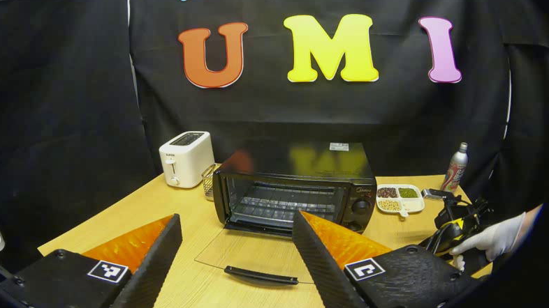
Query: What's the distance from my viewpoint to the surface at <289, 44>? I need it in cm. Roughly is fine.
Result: I'd estimate 69 cm.
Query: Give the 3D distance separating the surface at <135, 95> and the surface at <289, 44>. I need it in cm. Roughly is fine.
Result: I get 70 cm.
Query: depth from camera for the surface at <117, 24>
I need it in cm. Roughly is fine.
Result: Maybe 62 cm.
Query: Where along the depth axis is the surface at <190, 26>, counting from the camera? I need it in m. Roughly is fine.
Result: I'd say 0.69 m.
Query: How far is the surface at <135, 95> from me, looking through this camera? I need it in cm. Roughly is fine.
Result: Close to 81 cm.
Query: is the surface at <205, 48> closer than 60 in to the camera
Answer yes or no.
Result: yes
